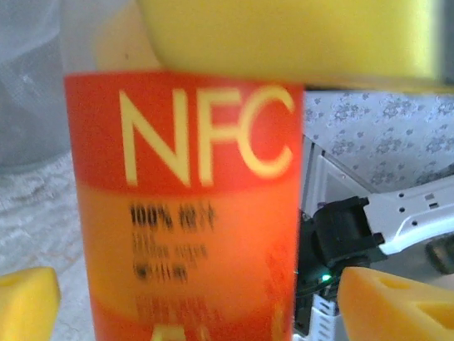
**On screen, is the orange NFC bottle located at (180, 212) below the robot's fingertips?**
no

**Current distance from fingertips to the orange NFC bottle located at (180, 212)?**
38 mm

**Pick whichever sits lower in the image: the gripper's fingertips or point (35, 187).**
the gripper's fingertips

